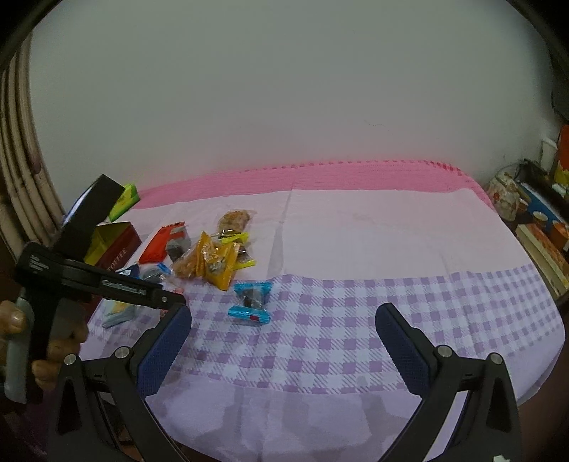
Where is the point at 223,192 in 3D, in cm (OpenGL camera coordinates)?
(-14.4, 11.9, -50.6)

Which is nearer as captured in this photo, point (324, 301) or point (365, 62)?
point (324, 301)

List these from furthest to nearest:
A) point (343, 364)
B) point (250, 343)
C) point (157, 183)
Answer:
point (157, 183) → point (250, 343) → point (343, 364)

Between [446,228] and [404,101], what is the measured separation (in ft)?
1.20

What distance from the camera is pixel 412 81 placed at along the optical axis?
37.8 centimetres

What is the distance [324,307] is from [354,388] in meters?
0.10

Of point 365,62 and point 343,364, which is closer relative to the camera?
point 343,364

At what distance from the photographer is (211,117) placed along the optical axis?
502mm

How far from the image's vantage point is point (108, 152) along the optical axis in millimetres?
556

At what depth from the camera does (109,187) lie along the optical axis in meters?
0.14

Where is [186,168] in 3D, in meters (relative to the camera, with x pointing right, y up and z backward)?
(-0.301, 0.226, -0.602)

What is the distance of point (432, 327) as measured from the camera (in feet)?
0.61

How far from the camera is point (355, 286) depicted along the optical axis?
250 mm

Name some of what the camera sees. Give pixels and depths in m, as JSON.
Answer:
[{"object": "blue candy", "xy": [250, 300], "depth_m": 0.230}]

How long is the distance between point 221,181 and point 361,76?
1.515 ft

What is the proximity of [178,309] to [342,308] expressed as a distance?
0.18 meters

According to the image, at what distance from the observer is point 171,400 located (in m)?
0.16

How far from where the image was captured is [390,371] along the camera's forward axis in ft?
0.53
